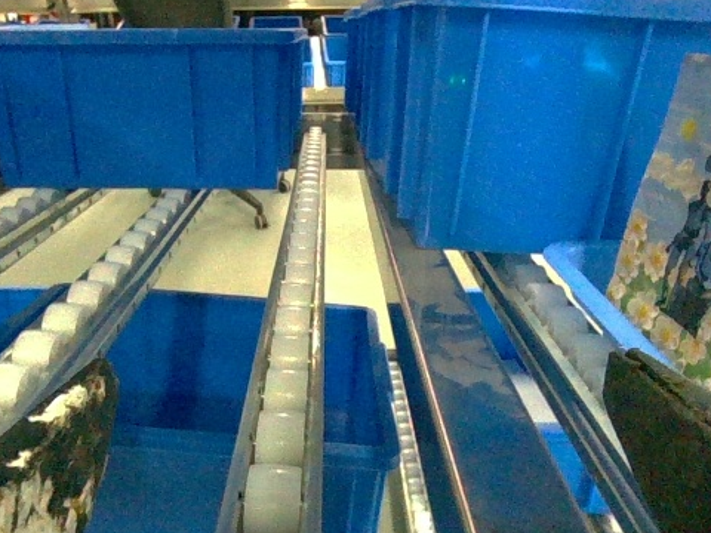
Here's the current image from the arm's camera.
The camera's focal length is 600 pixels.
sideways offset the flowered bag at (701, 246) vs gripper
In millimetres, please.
From here, 173 mm right.
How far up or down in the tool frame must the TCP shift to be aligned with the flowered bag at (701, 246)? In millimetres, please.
The gripper's vertical error to the flowered bag at (701, 246), expressed in its own frame, is 75 mm down.
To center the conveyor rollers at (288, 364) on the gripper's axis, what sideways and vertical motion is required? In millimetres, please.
Move the gripper 24 mm left and 160 mm down.
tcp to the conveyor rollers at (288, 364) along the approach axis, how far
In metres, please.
About 0.180 m.
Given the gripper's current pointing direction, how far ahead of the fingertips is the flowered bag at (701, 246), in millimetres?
165 mm from the fingertips.
